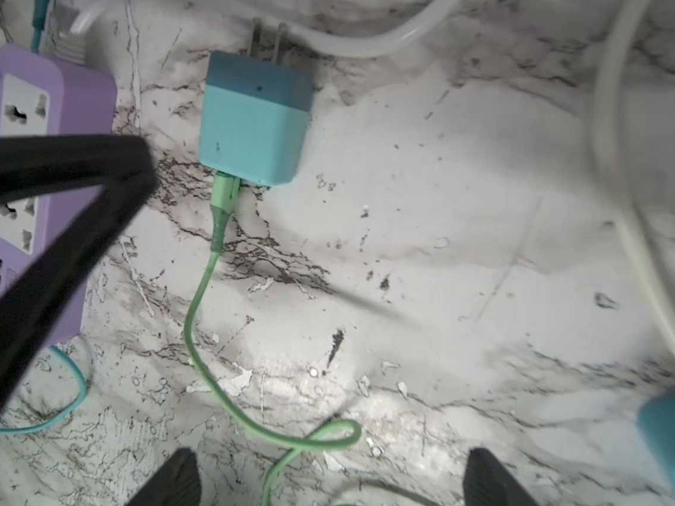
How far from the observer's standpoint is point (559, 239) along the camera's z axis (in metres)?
0.157

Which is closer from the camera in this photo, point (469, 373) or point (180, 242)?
point (469, 373)

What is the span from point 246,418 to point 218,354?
0.036 metres

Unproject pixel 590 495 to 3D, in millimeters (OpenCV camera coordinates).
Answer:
(106, 95, 169)

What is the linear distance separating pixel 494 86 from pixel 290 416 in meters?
0.176

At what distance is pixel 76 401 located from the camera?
26.6cm

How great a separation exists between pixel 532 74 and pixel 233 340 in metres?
0.183

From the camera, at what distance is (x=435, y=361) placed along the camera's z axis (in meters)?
0.181

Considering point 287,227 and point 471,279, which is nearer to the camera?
point 471,279

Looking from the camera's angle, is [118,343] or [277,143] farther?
[118,343]

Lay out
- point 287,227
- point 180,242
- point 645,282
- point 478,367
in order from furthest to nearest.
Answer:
point 180,242, point 287,227, point 478,367, point 645,282

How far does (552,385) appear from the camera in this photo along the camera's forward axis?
0.167 m

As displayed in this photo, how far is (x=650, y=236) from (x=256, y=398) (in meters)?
0.192

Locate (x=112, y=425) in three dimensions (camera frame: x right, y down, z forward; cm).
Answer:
(-14.9, 10.6, 26.2)

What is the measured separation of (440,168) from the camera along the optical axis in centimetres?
16.8

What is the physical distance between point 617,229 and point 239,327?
17.6 centimetres

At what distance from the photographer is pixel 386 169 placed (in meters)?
0.175

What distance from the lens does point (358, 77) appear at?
0.173m

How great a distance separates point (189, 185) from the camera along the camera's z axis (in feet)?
0.694

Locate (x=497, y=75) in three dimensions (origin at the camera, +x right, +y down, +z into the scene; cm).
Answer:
(6.2, -6.5, 15.5)

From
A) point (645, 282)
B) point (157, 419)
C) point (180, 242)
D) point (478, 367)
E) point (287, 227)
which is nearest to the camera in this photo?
point (645, 282)

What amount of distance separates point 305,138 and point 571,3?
113 mm

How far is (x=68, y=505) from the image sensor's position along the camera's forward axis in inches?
11.48
